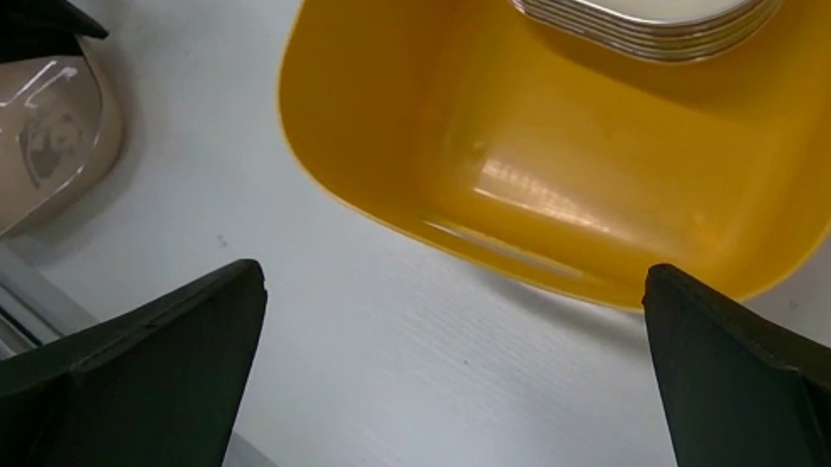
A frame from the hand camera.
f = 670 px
The tan plate seen at x=19, y=137 sideways from the fingers: how far? Reply in plain English. 12.5 inches left to line up with the tan plate seen at x=19, y=137.
How far in front of the end effector tip, along its axis, is the tan plate seen at x=19, y=137? Reply in plain English. About 9.5 inches, forward only.
